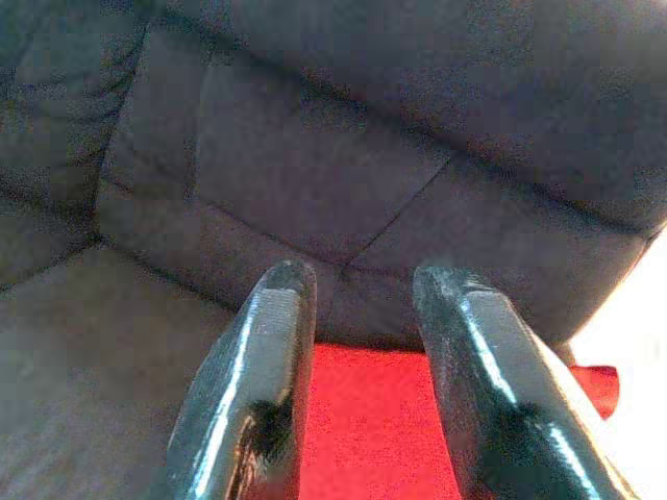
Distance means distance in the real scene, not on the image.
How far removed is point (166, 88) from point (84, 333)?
12.63 inches

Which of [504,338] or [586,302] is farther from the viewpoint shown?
[586,302]

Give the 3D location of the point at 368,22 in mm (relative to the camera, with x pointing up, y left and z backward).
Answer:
(224, -31, -418)

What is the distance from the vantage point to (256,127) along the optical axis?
1.762 feet

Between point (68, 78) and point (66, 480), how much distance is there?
480mm

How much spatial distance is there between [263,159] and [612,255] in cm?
44.2

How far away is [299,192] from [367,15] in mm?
218

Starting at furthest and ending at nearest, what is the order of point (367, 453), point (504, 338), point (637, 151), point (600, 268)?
point (600, 268) > point (637, 151) > point (367, 453) > point (504, 338)

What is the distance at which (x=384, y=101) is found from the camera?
460mm

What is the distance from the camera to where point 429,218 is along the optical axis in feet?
1.705

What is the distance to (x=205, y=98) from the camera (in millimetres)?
537

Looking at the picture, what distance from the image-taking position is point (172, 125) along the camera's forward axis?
56.2cm

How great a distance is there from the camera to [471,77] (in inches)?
16.39

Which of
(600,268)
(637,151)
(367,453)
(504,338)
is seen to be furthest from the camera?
(600,268)

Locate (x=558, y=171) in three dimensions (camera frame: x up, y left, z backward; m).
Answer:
(0.081, -0.236, -0.449)

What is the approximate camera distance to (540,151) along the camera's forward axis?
1.447ft

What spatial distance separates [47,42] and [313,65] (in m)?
0.358

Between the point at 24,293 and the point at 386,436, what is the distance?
1.485 ft

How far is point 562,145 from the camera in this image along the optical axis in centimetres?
43.0

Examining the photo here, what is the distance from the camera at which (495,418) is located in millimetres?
58

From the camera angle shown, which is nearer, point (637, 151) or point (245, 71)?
point (637, 151)

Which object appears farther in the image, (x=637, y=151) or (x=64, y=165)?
(x=64, y=165)

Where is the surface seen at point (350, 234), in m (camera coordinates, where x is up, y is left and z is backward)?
(0.016, -0.017, -0.540)
